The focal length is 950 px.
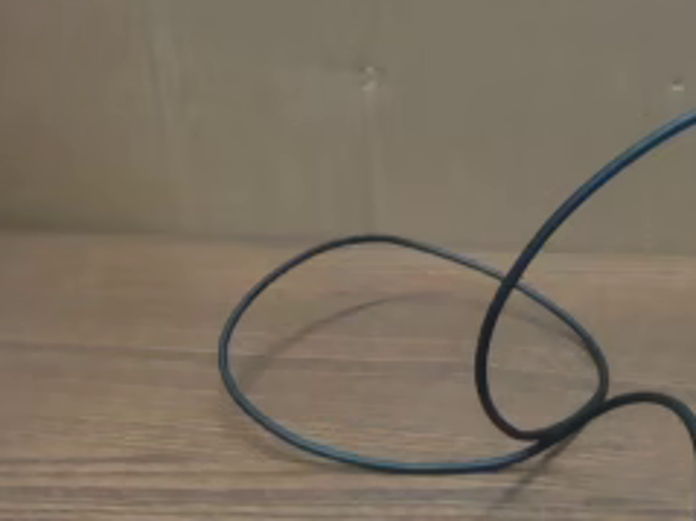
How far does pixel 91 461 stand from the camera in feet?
1.447

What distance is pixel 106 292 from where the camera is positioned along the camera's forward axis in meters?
0.613

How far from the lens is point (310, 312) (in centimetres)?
56.3

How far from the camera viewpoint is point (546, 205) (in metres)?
0.608

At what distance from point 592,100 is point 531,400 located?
211mm

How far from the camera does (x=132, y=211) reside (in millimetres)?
701

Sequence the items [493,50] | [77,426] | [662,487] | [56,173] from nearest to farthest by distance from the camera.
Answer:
[662,487] → [77,426] → [493,50] → [56,173]

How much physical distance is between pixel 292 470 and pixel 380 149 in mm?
266

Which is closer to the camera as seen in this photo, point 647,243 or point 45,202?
point 647,243

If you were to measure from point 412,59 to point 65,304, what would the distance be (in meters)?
0.265

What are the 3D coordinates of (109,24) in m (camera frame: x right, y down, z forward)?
(-0.159, -0.158, 0.645)

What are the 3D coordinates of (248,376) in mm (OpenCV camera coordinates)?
(-51, 61, 500)

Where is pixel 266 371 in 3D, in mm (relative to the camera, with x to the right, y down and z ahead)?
(-42, 58, 501)

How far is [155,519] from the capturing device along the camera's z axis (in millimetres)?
396

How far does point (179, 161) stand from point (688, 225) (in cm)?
34.7

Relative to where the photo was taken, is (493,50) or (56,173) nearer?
(493,50)

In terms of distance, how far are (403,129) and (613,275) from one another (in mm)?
162

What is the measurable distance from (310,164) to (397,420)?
245 millimetres

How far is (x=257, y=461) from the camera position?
0.430m

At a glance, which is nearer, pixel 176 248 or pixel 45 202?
pixel 176 248

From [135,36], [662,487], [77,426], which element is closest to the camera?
[662,487]

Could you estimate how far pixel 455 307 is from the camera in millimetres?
552

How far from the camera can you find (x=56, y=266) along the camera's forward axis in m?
0.655
